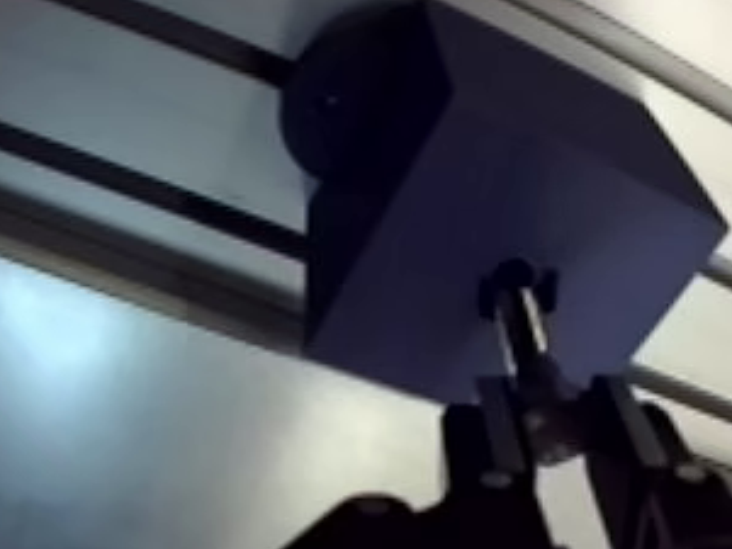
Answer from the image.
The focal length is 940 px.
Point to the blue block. column 504, row 222
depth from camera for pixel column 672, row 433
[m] 0.156 m
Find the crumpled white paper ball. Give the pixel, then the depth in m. I don't see the crumpled white paper ball anywhere in the frame.
